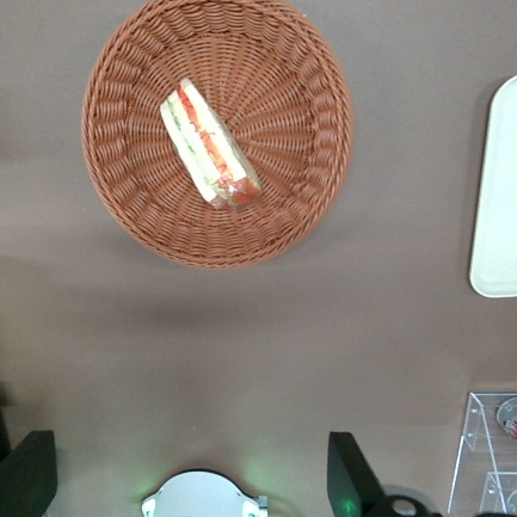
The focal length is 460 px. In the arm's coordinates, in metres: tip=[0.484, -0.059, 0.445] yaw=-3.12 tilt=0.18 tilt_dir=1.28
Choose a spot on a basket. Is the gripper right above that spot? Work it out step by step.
Basket: pixel (133, 190)
Where the gripper would land: (236, 217)
Gap right in the picture ≈ -0.124 m
Gap up in the picture ≈ 0.036 m
Picture right, in the arm's axes = (cos(yaw), sin(yaw)) = (cos(-3.12), sin(-3.12)) = (-1.000, -0.022)
Picture up, in the arm's axes = (-sin(yaw), cos(yaw)) = (0.022, -1.000)
Move = gap right · picture right + gap up · picture up = -0.124 · (-1.000, -0.022) + 0.036 · (0.022, -1.000) = (0.125, -0.033) m
Target = tip + move = (0.484, -0.059) + (0.125, -0.033) = (0.609, -0.092) m
Length of the move = √(0.125² + (-0.033)²) = 0.129 m
Lined up (within 0.02 m)? 0.129 ≥ 0.02, so no
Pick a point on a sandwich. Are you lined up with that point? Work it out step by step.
Sandwich: pixel (205, 143)
Where the gripper would land: (236, 217)
Gap right in the picture ≈ -0.028 m
Gap up in the picture ≈ 0.091 m
Picture right, in the arm's axes = (cos(yaw), sin(yaw)) = (cos(-3.12), sin(-3.12)) = (-1.000, -0.022)
Picture up, in the arm's axes = (-sin(yaw), cos(yaw)) = (0.022, -1.000)
Move = gap right · picture right + gap up · picture up = -0.028 · (-1.000, -0.022) + 0.091 · (0.022, -1.000) = (0.030, -0.090) m
Target = tip + move = (0.484, -0.059) + (0.030, -0.090) = (0.514, -0.149) m
Length of the move = √(0.030² + (-0.090)²) = 0.095 m
Lined up (within 0.02 m)? 0.095 ≥ 0.02, so no
